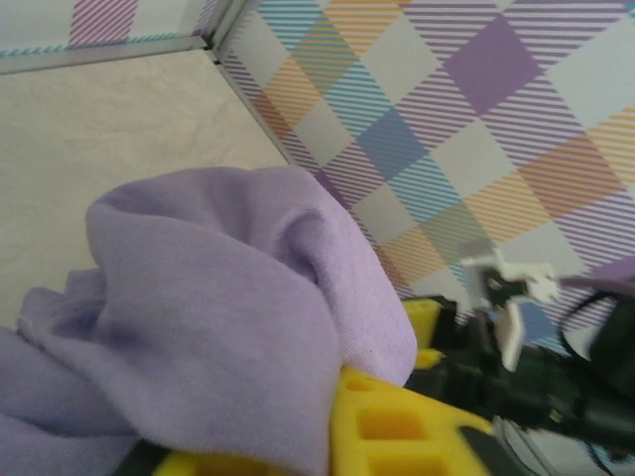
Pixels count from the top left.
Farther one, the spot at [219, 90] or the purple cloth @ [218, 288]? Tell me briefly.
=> That's the spot at [219, 90].
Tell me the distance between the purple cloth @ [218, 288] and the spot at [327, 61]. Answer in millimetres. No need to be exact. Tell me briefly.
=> Best guess: 612 millimetres.
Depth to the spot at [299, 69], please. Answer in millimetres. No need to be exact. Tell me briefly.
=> Close to 639 millimetres.
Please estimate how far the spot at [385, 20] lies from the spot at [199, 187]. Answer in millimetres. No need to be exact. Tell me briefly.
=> Somewhere around 543 millimetres.
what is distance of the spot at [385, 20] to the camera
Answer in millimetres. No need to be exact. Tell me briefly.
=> Roughly 536 millimetres from the viewpoint.
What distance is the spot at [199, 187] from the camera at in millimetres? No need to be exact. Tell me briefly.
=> It's about 97 millimetres away.
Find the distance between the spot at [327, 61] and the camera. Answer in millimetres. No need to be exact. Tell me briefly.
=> 608 millimetres or so.
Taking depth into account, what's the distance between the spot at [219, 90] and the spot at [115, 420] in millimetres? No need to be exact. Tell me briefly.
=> Just about 606 millimetres.
